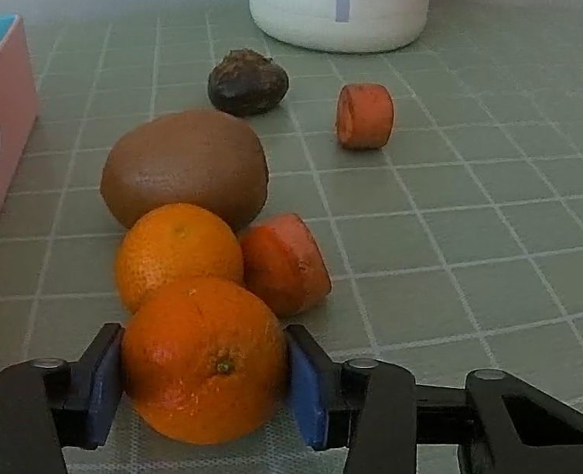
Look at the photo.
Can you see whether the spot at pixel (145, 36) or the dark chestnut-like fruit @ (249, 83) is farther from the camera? spot at pixel (145, 36)
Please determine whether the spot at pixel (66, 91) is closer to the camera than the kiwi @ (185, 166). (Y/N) N
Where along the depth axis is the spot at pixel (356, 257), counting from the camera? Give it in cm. 21.4
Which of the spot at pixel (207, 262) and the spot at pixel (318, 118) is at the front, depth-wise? spot at pixel (207, 262)
